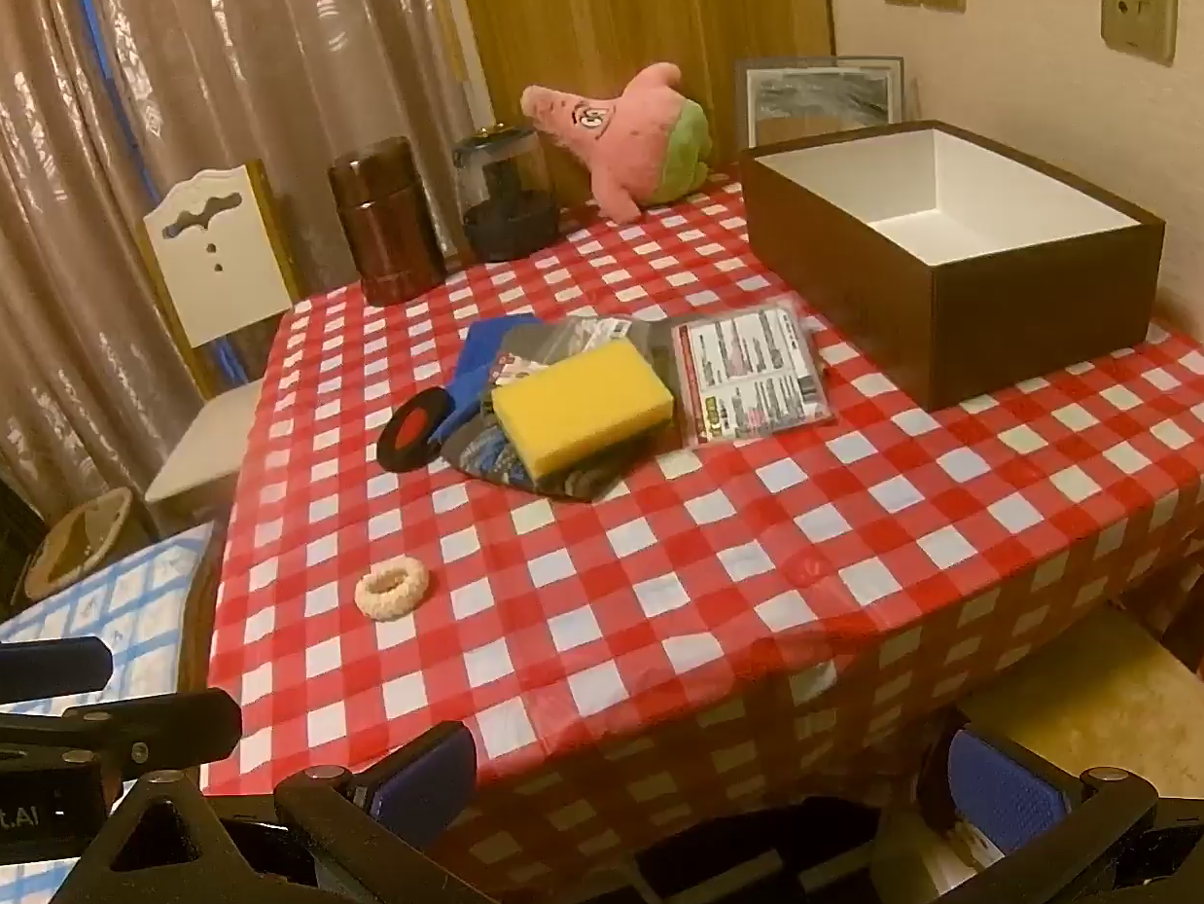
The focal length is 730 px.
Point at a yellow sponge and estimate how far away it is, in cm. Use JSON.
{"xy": [603, 397], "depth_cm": 48.4}
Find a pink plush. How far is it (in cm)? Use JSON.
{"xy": [646, 142], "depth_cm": 77.5}
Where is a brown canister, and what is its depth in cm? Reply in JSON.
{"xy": [375, 186], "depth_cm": 68.9}
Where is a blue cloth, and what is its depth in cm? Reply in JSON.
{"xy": [468, 383], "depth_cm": 58.1}
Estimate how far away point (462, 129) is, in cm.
142.6
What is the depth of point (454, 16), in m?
0.886
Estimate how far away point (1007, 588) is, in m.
0.402
